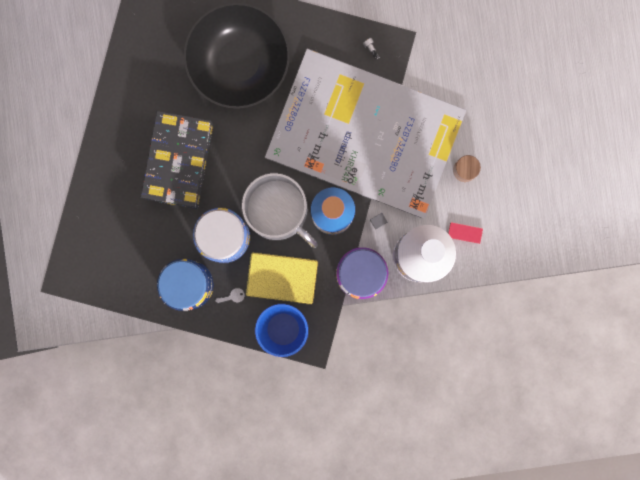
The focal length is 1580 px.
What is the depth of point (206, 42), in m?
2.29
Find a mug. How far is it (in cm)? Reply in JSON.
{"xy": [276, 208], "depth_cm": 229.7}
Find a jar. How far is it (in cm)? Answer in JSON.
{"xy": [184, 284], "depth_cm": 218.2}
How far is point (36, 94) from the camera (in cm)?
230.9
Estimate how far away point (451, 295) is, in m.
2.94
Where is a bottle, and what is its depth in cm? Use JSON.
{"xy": [424, 254], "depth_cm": 199.9}
